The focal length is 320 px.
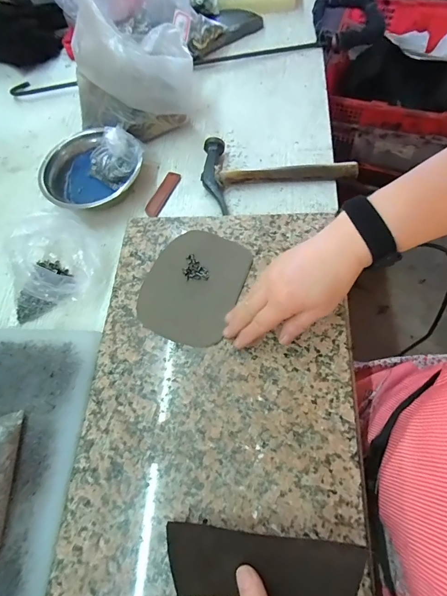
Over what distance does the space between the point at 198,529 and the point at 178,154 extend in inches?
21.01

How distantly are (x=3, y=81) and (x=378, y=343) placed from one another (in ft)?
4.183

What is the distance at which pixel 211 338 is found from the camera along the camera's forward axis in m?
0.390

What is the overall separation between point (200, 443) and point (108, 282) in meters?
0.250

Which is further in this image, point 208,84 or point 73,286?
point 208,84

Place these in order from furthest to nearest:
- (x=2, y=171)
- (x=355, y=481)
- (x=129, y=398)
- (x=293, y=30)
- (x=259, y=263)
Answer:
1. (x=293, y=30)
2. (x=2, y=171)
3. (x=259, y=263)
4. (x=129, y=398)
5. (x=355, y=481)

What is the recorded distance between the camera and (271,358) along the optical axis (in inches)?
14.59

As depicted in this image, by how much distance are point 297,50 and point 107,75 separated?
387 millimetres

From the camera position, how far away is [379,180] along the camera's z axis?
106.1cm

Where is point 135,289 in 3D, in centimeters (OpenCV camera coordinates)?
(-11.6, -1.1, 42.8)

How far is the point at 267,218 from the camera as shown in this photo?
44.8 centimetres

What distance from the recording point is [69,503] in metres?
0.336

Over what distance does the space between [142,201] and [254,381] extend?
0.343m

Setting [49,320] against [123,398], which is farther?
[49,320]

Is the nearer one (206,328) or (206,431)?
(206,431)

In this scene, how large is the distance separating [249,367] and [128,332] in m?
0.156

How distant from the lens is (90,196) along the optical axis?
530 millimetres

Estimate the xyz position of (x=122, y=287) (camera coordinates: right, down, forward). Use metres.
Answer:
(-0.134, -0.013, 0.432)

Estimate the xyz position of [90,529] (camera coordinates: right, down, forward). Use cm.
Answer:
(-13.1, 22.9, 32.2)

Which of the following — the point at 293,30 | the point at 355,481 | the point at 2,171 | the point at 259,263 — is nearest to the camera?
the point at 355,481

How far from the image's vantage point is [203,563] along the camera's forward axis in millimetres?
277

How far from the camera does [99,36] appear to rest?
0.457m

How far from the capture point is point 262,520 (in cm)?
30.9
